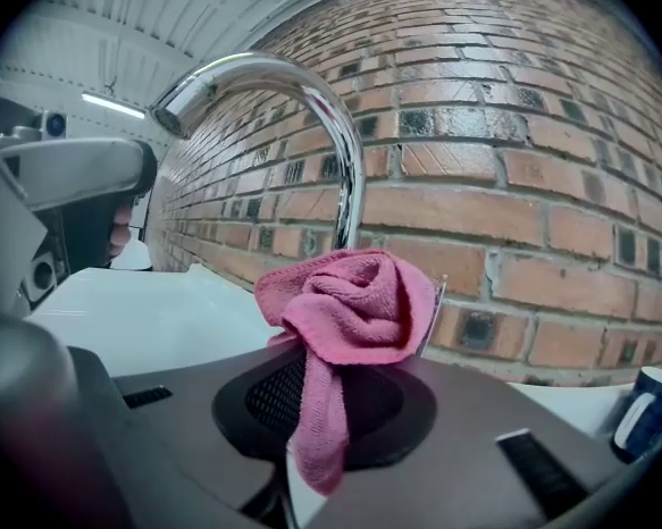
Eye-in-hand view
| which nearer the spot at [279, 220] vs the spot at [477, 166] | spot at [477, 166] |
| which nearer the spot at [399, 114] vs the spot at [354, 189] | spot at [354, 189] |
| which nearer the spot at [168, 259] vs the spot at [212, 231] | spot at [212, 231] |
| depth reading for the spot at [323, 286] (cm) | 10 |
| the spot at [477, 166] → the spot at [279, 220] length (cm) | 29 |
